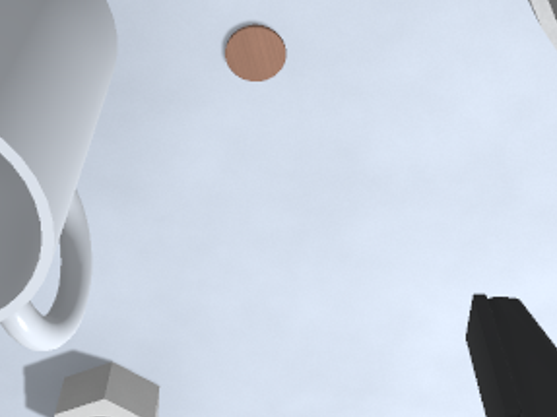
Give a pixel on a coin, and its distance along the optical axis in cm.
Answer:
(255, 53), 32.0 cm

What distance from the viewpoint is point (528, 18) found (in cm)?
31.4

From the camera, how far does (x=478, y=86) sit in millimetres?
328

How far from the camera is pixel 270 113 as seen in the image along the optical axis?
1.097 ft

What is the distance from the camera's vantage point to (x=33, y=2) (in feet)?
0.887

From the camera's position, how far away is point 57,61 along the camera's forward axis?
26.2 cm
